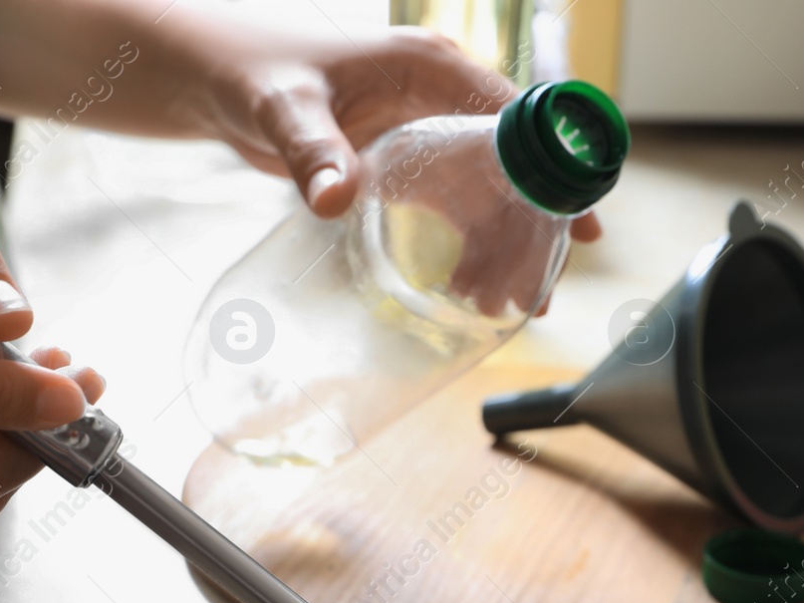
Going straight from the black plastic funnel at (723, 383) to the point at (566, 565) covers 8.5 centimetres.
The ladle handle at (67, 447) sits 49.7 centimetres from the camera.
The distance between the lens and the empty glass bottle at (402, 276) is 69.3 centimetres.
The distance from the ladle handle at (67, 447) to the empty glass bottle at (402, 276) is 21.8 centimetres.
